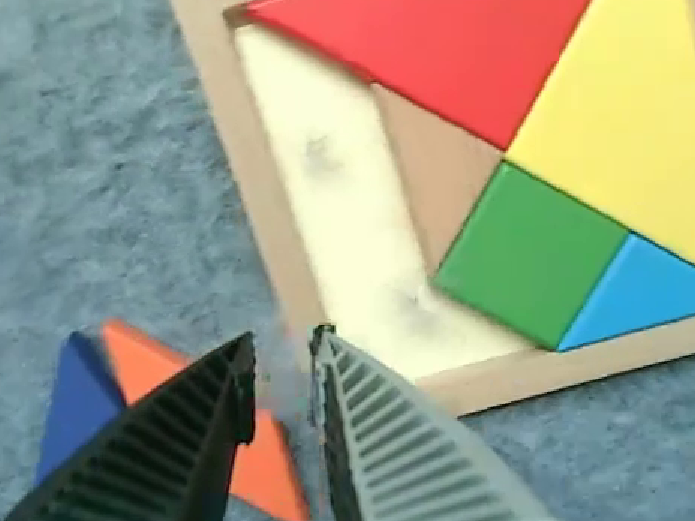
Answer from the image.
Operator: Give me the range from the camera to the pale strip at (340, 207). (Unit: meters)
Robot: 0.169
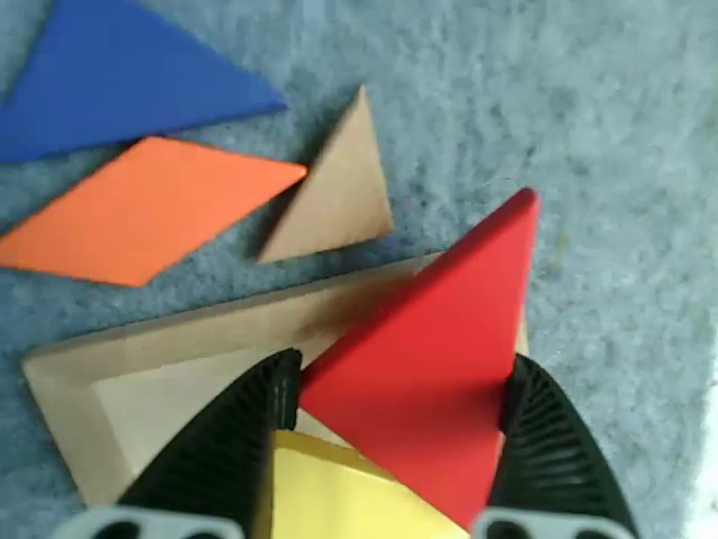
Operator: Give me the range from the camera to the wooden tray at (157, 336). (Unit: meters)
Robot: 0.118
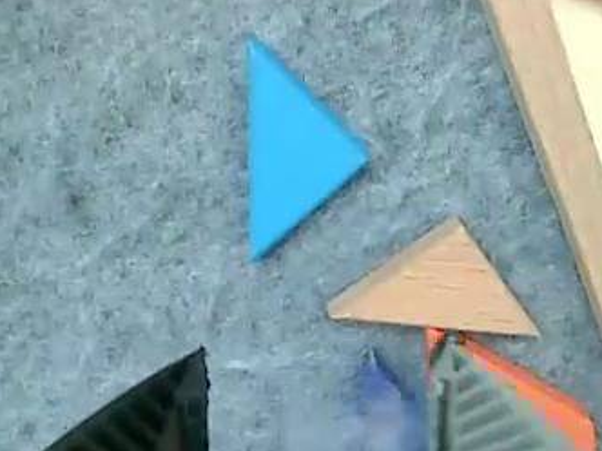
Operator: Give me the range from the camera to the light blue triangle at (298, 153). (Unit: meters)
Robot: 0.165
